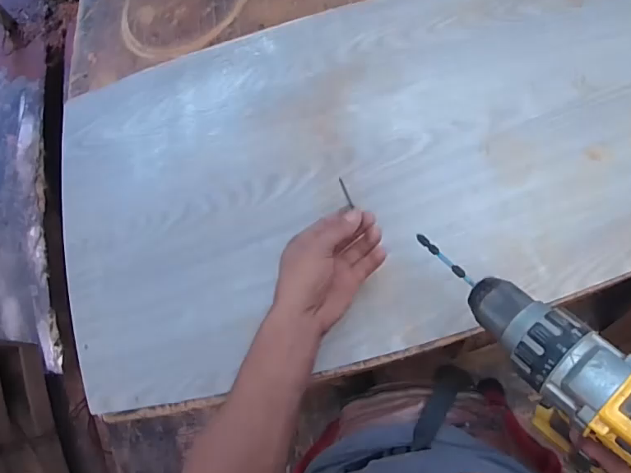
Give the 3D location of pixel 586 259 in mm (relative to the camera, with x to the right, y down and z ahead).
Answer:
(315, 34, 538)

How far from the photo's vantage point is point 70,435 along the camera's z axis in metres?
1.562

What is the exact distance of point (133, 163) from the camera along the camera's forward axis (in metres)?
0.691

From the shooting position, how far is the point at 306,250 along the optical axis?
475 mm

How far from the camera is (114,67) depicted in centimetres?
78.1

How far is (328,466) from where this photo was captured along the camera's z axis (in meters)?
0.547

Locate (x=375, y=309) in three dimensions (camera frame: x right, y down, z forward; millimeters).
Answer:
(67, 84, 583)

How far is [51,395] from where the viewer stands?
5.242 feet

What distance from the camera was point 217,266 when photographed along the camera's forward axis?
637 millimetres

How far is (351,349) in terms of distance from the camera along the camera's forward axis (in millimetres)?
579

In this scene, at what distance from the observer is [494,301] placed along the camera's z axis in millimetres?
366
